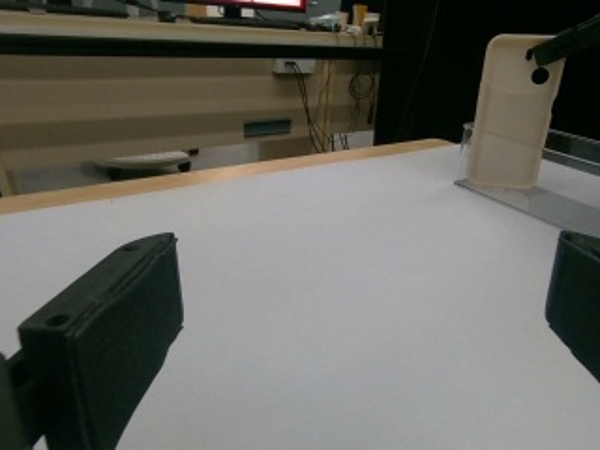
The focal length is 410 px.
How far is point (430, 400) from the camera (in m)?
0.208
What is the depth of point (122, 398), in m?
0.068
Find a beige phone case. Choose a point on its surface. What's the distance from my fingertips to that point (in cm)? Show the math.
Where the fingertips would meet: at (354, 251), depth ≈ 11.4 cm
Beige phone case: at (518, 87), depth ≈ 45.6 cm
Forward = object depth - fingertip depth = 45.6 - 11.4 = 34.2 cm
Right of the fingertips ≈ 21.5 cm
Down from the fingertips ≈ -16.3 cm
Straight-line distance = √(forward² + right² + down²) = √(34.2² + 21.5² + (-16.3)²) = 43.6 cm
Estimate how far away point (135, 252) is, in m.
0.082
